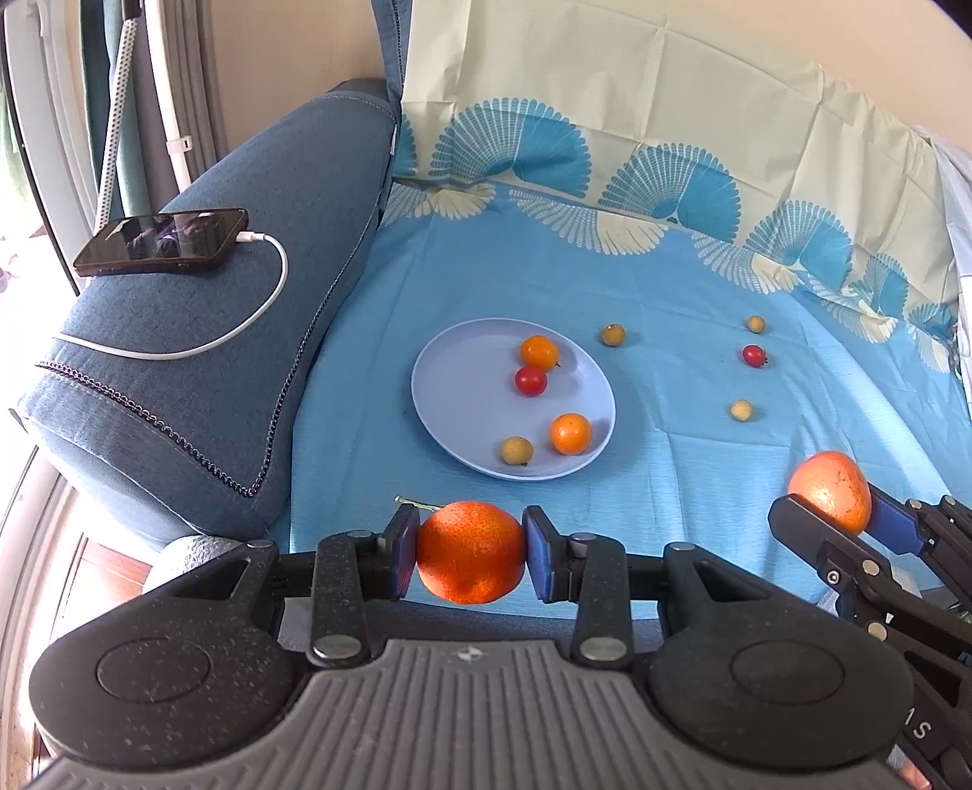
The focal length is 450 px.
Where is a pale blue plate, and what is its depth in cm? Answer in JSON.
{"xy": [467, 401], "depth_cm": 42.2}
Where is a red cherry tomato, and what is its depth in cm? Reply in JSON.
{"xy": [531, 380], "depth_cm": 42.6}
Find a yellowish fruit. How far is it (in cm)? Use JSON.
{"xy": [517, 451], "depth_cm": 37.8}
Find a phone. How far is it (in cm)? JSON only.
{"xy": [180, 242], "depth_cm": 27.8}
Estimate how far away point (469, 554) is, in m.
0.124
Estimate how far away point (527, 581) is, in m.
0.334
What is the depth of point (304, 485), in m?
0.322
